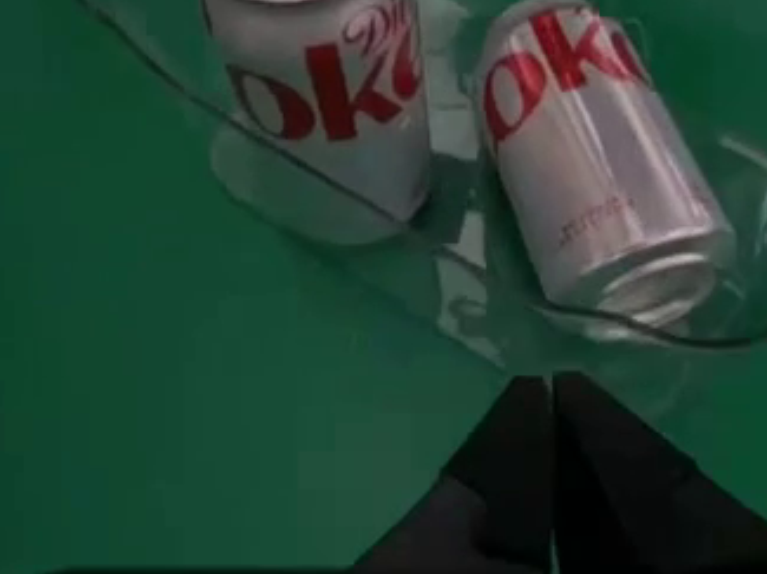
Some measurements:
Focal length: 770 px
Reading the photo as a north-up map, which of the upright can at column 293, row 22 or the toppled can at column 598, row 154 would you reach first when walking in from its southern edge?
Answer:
the toppled can
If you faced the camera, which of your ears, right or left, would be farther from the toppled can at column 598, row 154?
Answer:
right
